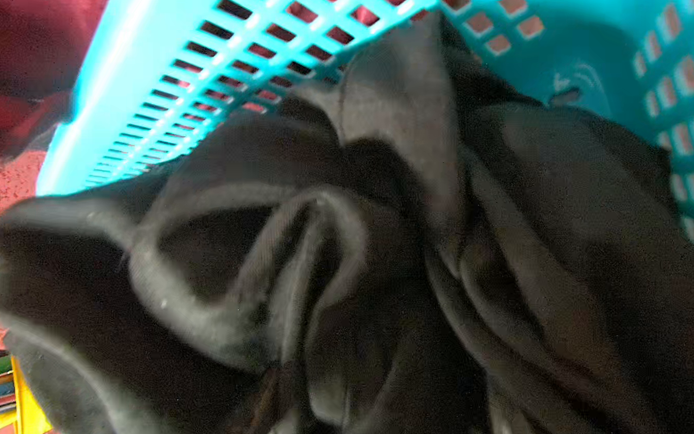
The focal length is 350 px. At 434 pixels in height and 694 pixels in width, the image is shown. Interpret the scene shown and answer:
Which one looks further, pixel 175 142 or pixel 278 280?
pixel 175 142

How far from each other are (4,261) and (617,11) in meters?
0.16

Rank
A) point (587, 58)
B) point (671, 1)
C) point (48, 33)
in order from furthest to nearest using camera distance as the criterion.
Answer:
point (48, 33)
point (587, 58)
point (671, 1)

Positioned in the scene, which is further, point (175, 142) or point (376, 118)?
point (175, 142)

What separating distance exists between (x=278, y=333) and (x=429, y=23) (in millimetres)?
78

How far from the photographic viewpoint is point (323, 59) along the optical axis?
0.11 m

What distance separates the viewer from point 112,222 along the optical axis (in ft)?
0.32

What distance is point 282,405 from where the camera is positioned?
8.2cm

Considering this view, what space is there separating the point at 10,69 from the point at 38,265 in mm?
92

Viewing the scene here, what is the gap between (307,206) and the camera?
0.08 metres

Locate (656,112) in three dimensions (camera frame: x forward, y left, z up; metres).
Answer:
(0.078, -0.078, 0.025)

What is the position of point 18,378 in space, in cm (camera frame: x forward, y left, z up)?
(38.4, 31.0, -14.1)

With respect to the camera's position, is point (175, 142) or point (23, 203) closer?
point (23, 203)

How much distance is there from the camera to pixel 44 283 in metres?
0.10

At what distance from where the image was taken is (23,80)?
14.6cm

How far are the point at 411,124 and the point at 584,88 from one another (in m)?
0.06

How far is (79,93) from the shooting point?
13.5 cm

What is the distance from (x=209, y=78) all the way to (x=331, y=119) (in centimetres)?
5.2

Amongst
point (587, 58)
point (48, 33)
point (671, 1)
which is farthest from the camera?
point (48, 33)

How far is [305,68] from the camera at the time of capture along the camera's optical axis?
0.11 metres

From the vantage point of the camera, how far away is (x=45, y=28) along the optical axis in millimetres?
135

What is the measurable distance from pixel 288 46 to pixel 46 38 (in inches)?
4.01

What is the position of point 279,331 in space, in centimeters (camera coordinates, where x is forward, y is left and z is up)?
(8.5, 1.5, -2.4)
